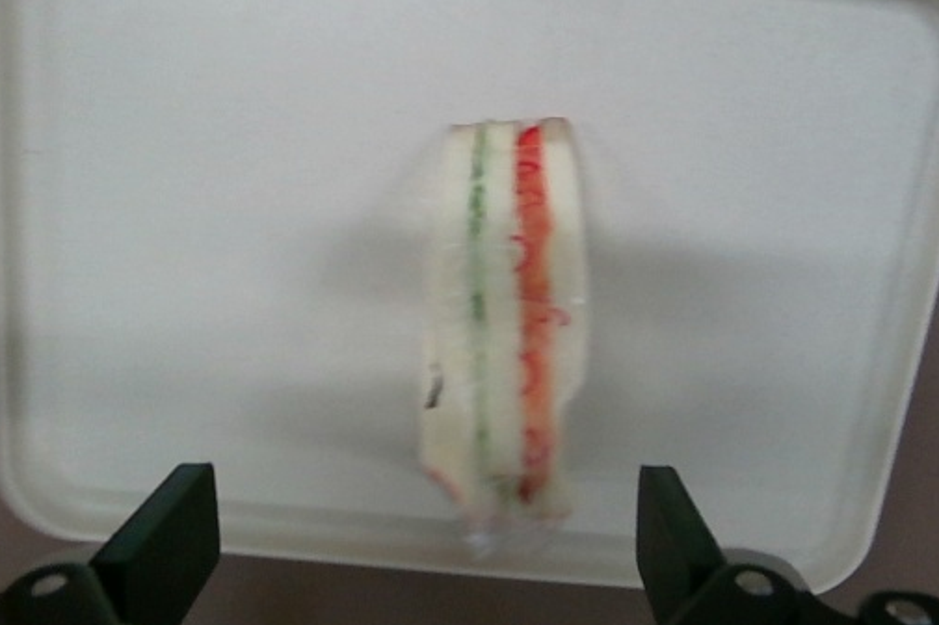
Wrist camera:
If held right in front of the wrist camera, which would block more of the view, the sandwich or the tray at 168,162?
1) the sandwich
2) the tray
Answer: 2
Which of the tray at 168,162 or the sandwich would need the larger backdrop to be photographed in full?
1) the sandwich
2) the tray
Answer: 2
